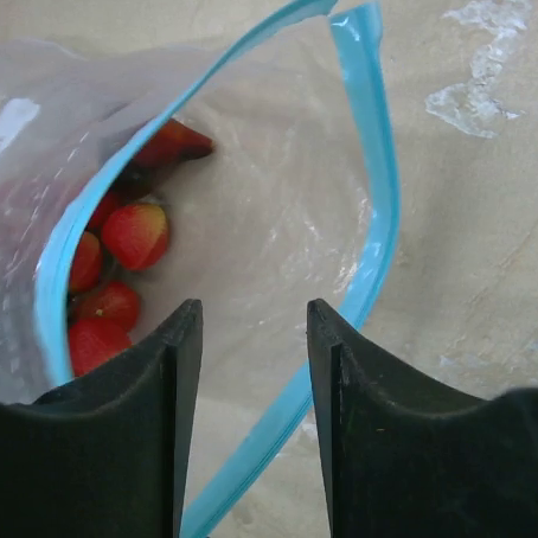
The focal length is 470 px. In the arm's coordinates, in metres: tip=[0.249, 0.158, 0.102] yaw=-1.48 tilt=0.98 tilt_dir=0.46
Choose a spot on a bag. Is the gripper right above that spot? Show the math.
Bag: pixel (282, 218)
Spot straight below the gripper: (343, 290)
Error right in the picture ≈ -0.032 m
Error up in the picture ≈ 0.036 m
Picture right, in the arm's axes = (cos(yaw), sin(yaw)) = (cos(-1.48), sin(-1.48)) = (0.091, -0.996)
Picture up, in the arm's axes = (-sin(yaw), cos(yaw)) = (0.996, 0.091)
Move = error right * picture right + error up * picture up = -0.032 * (0.091, -0.996) + 0.036 * (0.996, 0.091) = (0.033, 0.035) m
Target = tip + move = (0.249, 0.158) + (0.033, 0.035) = (0.282, 0.193) m
Length of the move = sqrt(0.033^2 + 0.035^2) = 0.048 m
Lined up (within 0.02 m)? 0.048 >= 0.02, so no
